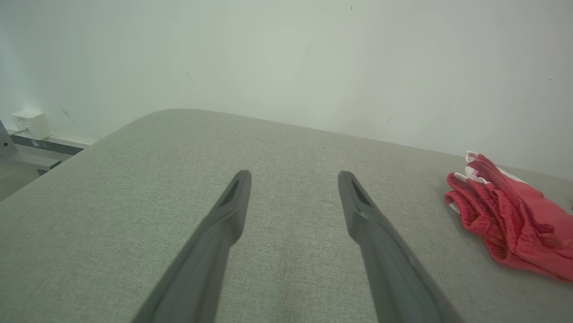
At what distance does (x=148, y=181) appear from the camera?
263 mm

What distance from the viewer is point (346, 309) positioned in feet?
0.579

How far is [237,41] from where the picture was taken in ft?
1.824

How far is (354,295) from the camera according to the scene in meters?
0.185

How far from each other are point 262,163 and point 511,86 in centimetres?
71.3

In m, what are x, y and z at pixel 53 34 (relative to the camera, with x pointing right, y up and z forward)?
(-0.673, 0.391, 0.572)

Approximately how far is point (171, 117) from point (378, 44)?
1.696 feet

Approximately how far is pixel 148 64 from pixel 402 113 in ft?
2.422

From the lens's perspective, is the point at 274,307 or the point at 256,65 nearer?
the point at 274,307

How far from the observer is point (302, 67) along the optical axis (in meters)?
0.576

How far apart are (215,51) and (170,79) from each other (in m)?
0.164

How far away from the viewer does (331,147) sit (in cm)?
38.8

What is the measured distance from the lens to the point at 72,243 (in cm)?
18.9

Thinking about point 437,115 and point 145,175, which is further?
point 437,115

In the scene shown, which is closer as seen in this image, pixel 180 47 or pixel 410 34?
pixel 410 34

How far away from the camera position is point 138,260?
0.186 metres

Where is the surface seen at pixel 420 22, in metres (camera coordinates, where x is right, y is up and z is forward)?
(0.318, 0.354, 0.499)
